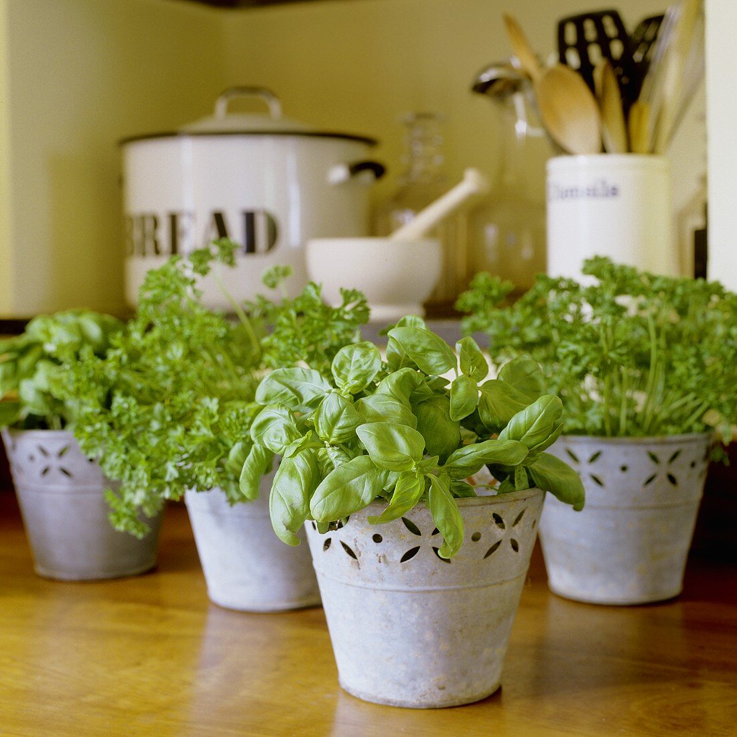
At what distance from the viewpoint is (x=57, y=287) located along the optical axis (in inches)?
54.7

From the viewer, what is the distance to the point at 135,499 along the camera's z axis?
2.49 ft

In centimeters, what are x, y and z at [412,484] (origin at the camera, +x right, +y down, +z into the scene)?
(2, 6, 53)

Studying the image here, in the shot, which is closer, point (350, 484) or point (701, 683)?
point (350, 484)

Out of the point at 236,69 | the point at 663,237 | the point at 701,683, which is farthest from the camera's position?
the point at 236,69

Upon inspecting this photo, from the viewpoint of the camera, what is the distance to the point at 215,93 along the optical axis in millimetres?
1648

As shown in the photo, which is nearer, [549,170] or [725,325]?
[725,325]

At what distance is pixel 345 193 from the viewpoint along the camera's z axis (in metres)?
1.33

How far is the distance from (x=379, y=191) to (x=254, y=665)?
38.7 inches

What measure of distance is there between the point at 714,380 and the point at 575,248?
27cm

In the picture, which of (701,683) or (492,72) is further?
(492,72)

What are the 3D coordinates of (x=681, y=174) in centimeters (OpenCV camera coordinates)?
(39, -24, 130)

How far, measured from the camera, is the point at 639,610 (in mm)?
811

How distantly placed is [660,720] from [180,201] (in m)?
0.89

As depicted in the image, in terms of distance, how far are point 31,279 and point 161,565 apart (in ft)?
1.81

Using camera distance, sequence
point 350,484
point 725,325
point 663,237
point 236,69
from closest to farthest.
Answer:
point 350,484 → point 725,325 → point 663,237 → point 236,69

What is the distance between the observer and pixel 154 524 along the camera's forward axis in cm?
93

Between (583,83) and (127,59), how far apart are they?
2.52 feet

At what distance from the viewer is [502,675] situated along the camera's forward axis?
2.21 ft

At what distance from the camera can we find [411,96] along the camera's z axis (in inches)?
59.8

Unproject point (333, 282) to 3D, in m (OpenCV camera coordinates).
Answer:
(-0.04, -0.09, 1.13)

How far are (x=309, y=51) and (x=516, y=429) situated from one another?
3.80 ft

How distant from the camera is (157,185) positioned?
1.29 m
